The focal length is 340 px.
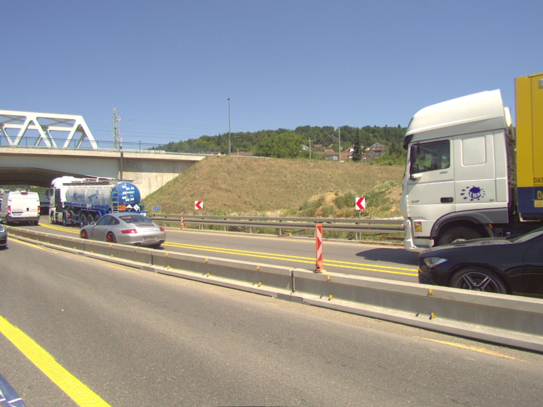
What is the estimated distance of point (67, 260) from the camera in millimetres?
9580

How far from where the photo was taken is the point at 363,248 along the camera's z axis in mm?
11883

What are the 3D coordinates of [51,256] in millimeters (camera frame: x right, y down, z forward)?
(-6959, 1638, 10383)

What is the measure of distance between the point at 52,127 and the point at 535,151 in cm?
7345

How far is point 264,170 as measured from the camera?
145ft

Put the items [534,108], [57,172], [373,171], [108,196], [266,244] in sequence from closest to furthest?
[534,108] → [266,244] → [108,196] → [57,172] → [373,171]

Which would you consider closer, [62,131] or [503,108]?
[503,108]

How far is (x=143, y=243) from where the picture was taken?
10.4 metres

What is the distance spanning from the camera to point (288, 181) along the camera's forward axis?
140 ft

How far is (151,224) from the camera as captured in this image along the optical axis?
11.1m

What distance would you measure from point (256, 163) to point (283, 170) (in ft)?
12.2

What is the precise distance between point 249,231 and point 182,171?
99.5 ft

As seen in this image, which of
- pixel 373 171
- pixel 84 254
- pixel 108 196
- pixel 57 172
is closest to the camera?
pixel 84 254

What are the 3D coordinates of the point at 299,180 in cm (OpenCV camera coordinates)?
(353, -292, 4364)

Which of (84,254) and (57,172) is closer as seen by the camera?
(84,254)

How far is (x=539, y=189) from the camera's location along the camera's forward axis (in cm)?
694

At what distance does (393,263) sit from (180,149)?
39.9 meters

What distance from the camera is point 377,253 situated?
1091 centimetres

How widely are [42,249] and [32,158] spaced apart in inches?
1344

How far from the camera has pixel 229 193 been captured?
3638 centimetres

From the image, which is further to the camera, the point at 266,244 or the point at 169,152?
the point at 169,152

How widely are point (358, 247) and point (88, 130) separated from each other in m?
57.1

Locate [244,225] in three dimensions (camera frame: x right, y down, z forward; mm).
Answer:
(-1457, 1134, 17843)
